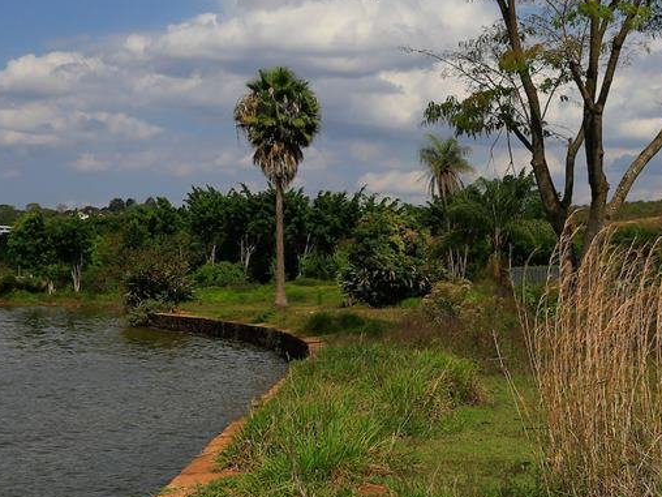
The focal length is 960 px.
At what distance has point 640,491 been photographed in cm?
470

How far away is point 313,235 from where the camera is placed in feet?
166

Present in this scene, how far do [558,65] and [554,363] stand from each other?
10.3 meters

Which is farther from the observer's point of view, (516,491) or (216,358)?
(216,358)

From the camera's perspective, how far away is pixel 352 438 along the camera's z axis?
6.58 metres

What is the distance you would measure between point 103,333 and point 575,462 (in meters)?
27.0

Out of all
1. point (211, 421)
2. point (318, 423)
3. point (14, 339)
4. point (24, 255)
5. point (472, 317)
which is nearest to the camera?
point (318, 423)

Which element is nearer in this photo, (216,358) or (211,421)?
(211,421)

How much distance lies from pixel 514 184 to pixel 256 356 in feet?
57.5

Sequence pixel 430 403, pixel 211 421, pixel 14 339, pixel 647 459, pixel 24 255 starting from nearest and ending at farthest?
pixel 647 459, pixel 430 403, pixel 211 421, pixel 14 339, pixel 24 255

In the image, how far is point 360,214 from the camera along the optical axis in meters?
51.5

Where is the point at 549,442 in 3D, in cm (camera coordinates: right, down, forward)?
(117, 104, 510)

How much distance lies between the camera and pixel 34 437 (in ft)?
37.4

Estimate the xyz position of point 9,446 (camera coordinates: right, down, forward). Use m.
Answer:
(-3.57, 2.20, 10.76)

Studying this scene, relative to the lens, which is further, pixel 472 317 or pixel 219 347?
pixel 219 347

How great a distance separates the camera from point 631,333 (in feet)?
16.6

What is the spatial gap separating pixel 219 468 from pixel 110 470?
3030 mm

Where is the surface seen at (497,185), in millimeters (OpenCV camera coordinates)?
(6352, -2390, 36423)

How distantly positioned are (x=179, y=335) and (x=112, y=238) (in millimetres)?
30480

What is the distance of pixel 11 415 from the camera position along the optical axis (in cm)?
1320

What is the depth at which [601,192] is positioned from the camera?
14.6m

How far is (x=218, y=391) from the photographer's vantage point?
1551 cm

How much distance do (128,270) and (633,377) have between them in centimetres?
3182
